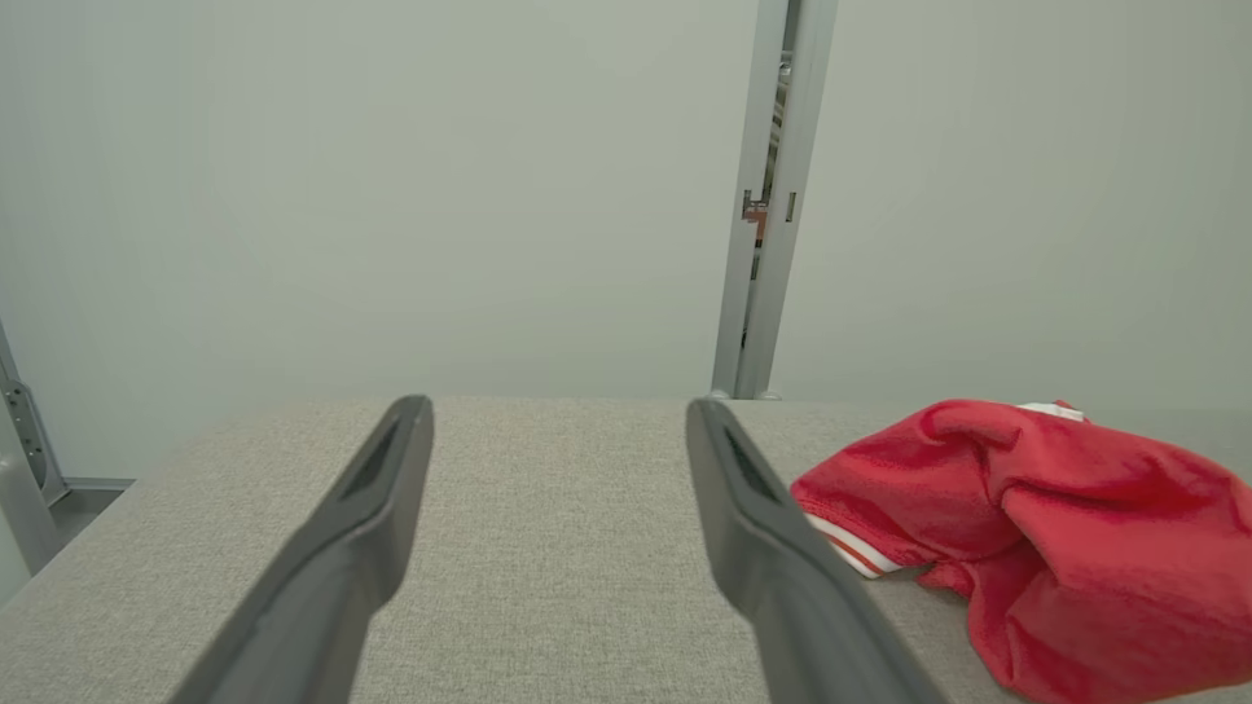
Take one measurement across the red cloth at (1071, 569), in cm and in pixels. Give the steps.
True span ≈ 11.6 cm
Edge pixels: (1042, 702), (1104, 427)
Span in the image = √((1104 - 1042)² + (702 - 427)²) = 282 px
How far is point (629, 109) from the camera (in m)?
0.704
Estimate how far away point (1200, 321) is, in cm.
78.6
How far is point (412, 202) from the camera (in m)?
0.754
